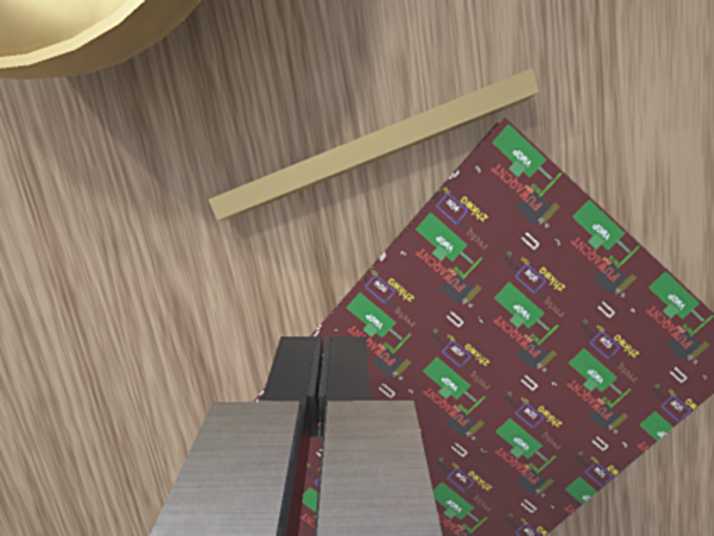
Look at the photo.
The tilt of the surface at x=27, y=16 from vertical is 57°.
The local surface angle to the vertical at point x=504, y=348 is 90°.
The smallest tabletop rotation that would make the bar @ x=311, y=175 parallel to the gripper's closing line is 21°.
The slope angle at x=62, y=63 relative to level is 83°.
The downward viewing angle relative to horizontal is 80°.
